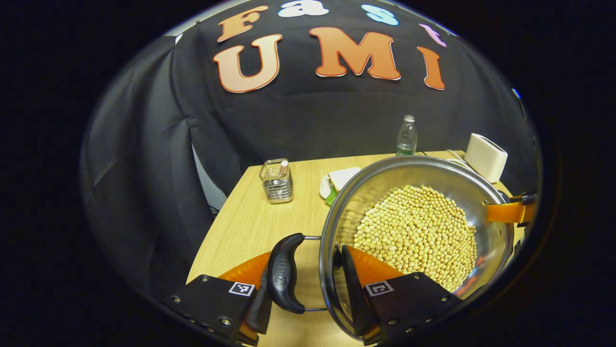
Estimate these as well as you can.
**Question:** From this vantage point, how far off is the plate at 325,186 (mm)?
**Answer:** 408 mm

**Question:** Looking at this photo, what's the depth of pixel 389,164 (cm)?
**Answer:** 18.1 cm

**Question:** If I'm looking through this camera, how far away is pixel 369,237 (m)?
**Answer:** 0.155 m

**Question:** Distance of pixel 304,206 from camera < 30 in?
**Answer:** yes

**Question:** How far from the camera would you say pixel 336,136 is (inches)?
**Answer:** 23.9 in

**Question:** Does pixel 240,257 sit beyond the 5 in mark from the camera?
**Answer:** yes

